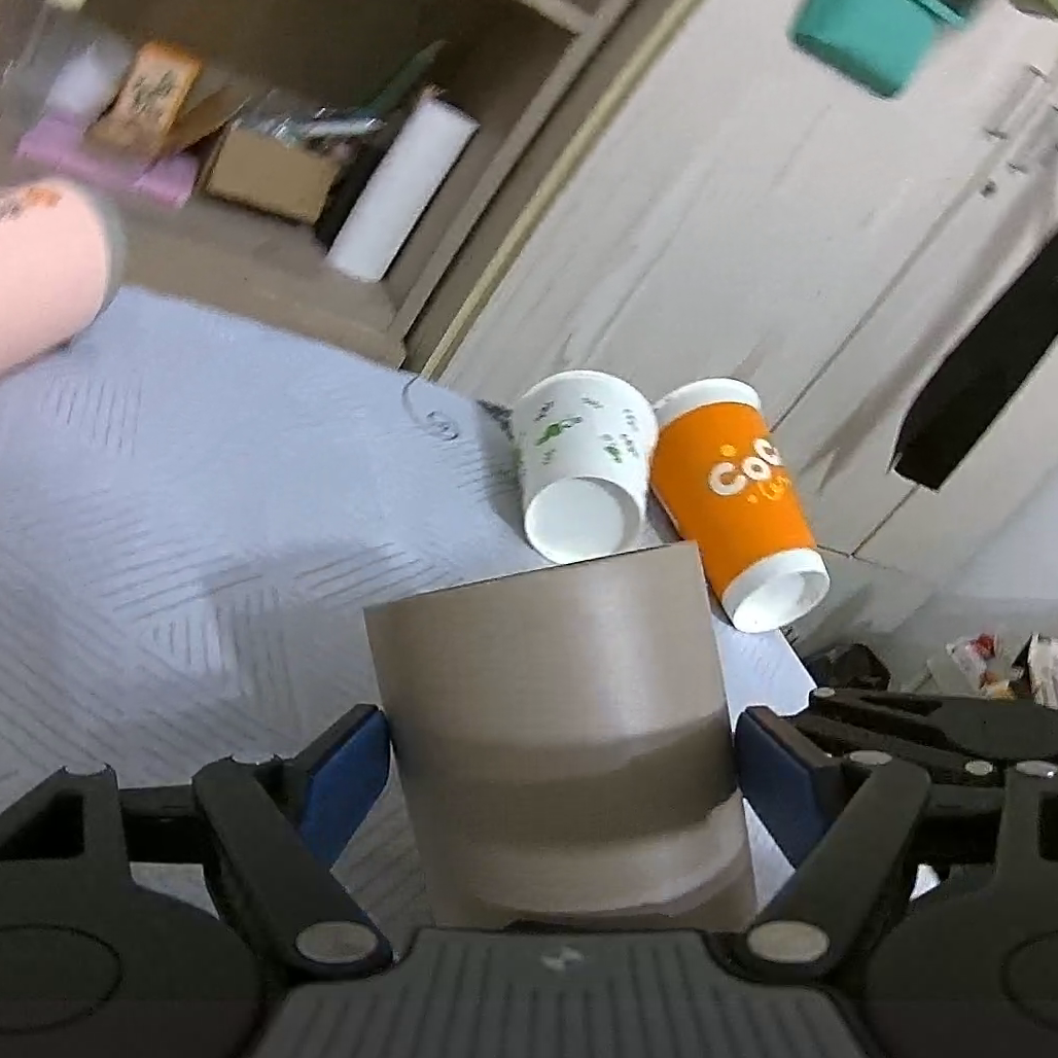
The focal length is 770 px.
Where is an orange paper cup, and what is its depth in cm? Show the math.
Position in the image: (721, 483)
Opposite edges: (682, 387), (778, 626)
Size in the image = √((778 − 682)² + (626 − 387)²) = 258 px
Physical size ≈ 15.2 cm
Distance from the camera = focal length × physical size ÷ size in the image = 770 × 15.2 ÷ 258 = 45.4 cm
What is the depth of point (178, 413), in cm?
26.3
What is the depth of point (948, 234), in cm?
70.8
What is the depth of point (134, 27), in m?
0.576
